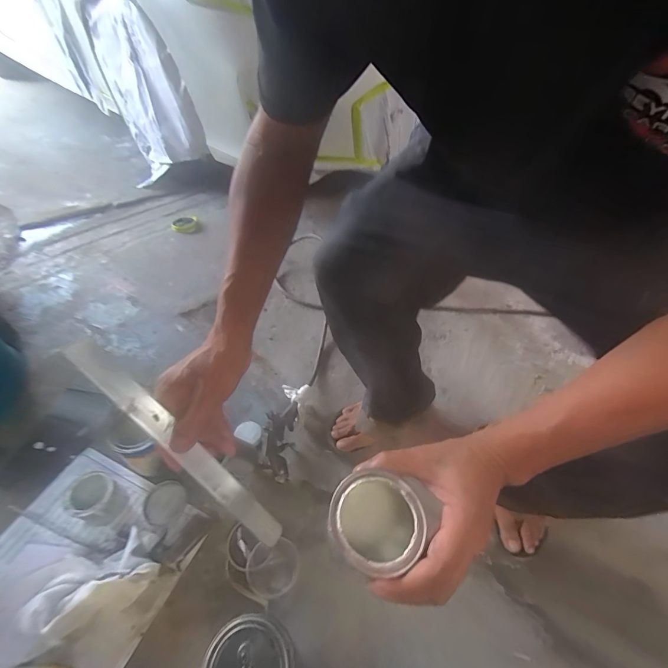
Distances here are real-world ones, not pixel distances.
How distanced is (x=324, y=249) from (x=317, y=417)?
444 mm

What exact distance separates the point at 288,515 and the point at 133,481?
1.050ft

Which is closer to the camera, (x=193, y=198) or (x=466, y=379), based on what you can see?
(x=466, y=379)

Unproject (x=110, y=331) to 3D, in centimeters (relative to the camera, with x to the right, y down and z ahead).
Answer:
(-61.8, -0.7, 96.1)

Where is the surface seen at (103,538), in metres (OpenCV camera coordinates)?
(-0.413, 0.367, 0.623)

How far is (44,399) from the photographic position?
813 millimetres

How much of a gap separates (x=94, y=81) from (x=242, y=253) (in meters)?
1.856

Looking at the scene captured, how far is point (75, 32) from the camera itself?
142.8 cm

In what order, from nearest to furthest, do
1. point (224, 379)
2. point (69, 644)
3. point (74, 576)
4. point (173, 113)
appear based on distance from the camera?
point (224, 379) → point (69, 644) → point (74, 576) → point (173, 113)

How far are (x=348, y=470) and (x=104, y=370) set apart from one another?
0.647 meters

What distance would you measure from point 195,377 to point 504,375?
0.872 m

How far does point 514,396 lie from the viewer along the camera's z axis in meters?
0.913

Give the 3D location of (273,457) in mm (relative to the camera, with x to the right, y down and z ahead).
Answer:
(-117, 240, 675)

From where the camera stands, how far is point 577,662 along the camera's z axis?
564 millimetres

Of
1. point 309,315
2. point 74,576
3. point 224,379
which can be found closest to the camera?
point 224,379

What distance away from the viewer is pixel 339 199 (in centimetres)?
133.4

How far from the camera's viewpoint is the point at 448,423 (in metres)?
0.860

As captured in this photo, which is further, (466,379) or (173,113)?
(173,113)

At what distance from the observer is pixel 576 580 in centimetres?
64.3

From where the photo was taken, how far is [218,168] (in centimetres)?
143.6

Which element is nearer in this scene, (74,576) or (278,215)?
(278,215)

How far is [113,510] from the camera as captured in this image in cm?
64.4

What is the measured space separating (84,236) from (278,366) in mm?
1023
